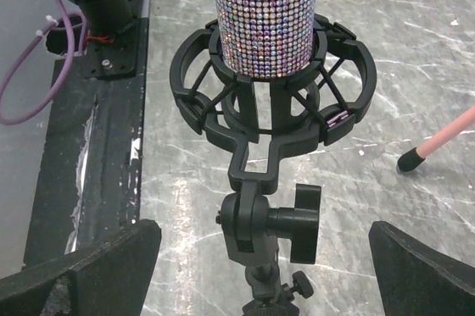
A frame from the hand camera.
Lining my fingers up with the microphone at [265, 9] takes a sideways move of 2 millimeters right.
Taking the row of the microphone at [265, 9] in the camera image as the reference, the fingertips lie below it.
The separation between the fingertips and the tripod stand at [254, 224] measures 22 millimeters.
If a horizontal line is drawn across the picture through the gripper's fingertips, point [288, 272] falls below it.
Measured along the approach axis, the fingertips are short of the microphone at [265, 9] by 47 millimeters.
